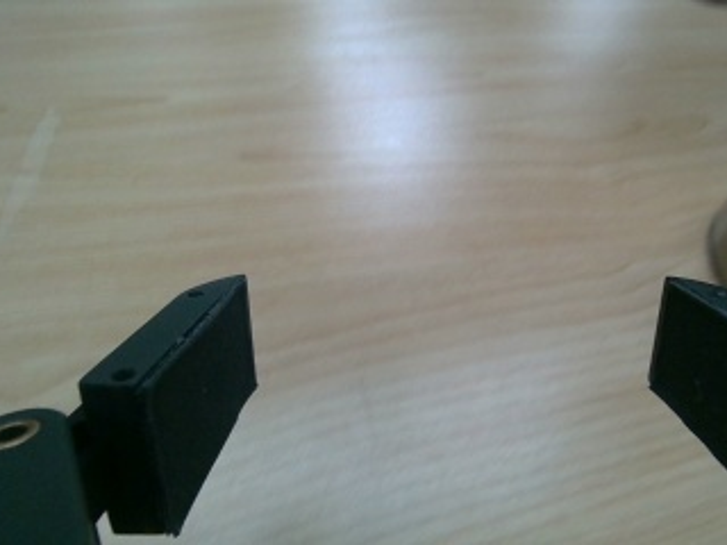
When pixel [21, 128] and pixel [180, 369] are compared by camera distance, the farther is pixel [21, 128].
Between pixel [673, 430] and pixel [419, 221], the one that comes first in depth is pixel [673, 430].
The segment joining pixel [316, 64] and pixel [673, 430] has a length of 10 in.
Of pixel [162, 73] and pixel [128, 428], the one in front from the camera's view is pixel [128, 428].
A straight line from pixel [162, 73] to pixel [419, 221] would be 7 in long.
